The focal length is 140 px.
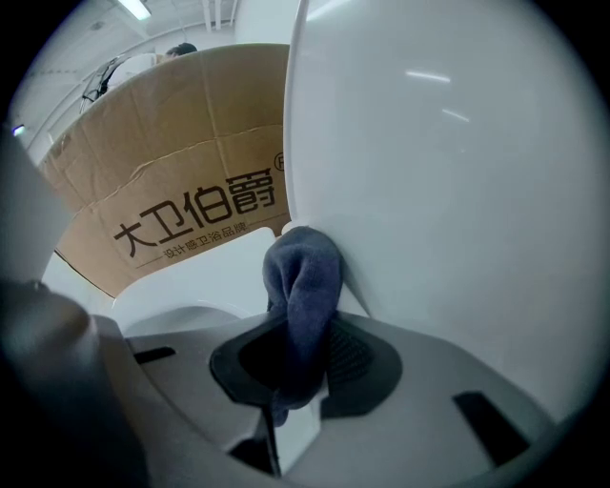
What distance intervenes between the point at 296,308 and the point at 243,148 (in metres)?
0.228

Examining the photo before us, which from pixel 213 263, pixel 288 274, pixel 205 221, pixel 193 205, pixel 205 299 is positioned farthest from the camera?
pixel 205 221

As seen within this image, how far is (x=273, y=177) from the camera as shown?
0.795ft

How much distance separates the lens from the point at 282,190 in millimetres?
267

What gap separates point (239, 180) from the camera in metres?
0.218

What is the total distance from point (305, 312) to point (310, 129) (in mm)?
134

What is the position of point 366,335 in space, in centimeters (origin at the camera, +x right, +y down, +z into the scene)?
(2.9, 5.0, 6.4)

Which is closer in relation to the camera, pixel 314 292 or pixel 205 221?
pixel 314 292

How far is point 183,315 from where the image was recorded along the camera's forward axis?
17.4 cm

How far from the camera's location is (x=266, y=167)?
22.3 cm

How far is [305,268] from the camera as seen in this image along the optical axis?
0.101m

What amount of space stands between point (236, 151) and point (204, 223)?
145mm

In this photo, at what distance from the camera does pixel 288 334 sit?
8.7 cm

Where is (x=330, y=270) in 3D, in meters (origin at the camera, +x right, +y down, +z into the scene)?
(0.015, 0.021, 0.102)

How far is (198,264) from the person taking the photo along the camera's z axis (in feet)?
0.521

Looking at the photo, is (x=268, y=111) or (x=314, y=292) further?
(x=268, y=111)

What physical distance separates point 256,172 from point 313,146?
15.8cm
